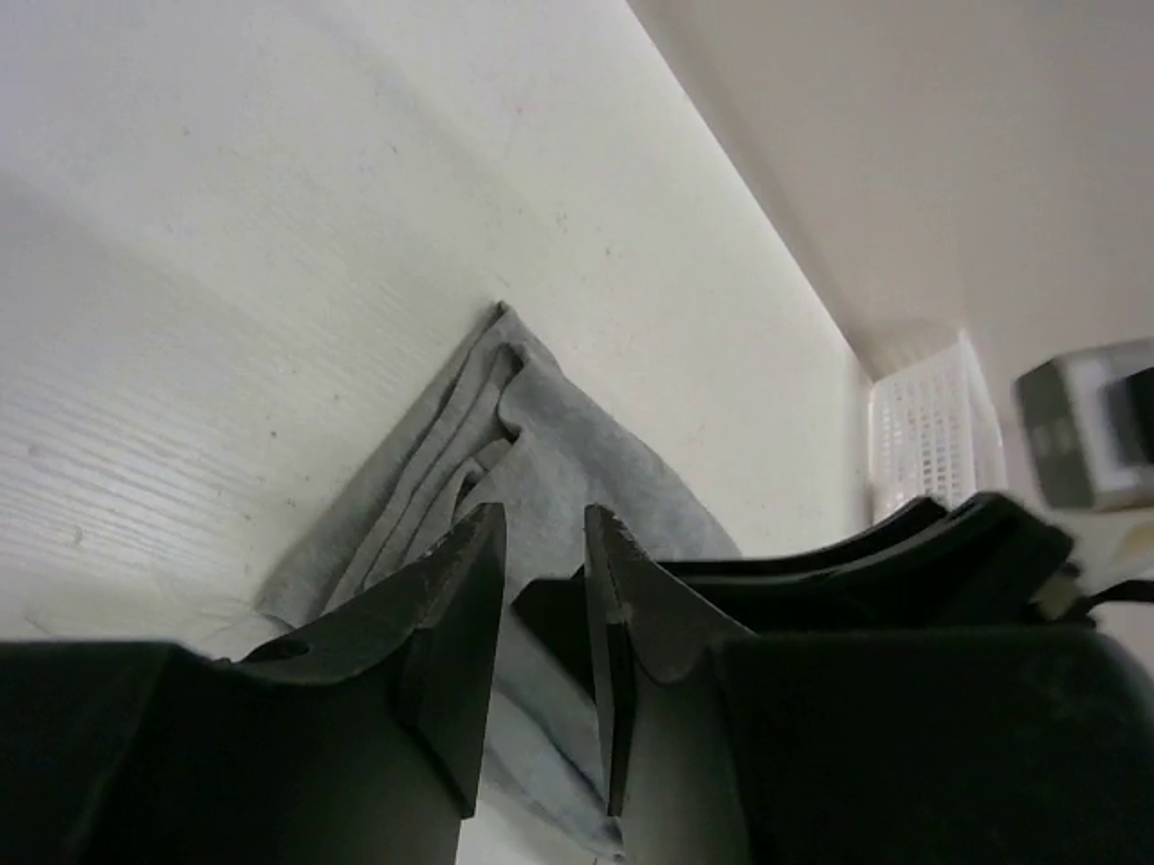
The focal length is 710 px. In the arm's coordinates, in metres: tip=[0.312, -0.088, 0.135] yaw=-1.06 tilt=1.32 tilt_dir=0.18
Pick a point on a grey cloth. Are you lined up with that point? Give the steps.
Grey cloth: at (502, 431)
Spot straight below the gripper: (246, 563)
Gap right in the picture ≈ 0.099 m
Gap up in the picture ≈ 0.065 m
Picture right, in the arm's axes = (cos(yaw), sin(yaw)) = (cos(-1.06), sin(-1.06)) = (0.489, -0.872)
Picture up, in the arm's axes = (-sin(yaw), cos(yaw)) = (0.872, 0.489)
Move = gap right · picture right + gap up · picture up = 0.099 · (0.489, -0.872) + 0.065 · (0.872, 0.489) = (0.105, -0.055) m
Target = tip + move = (0.312, -0.088) + (0.105, -0.055) = (0.417, -0.143) m
Distance to move = √(0.105² + (-0.055)²) = 0.119 m
Lined up (within 0.02 m)? 0.119 ≥ 0.02, so no
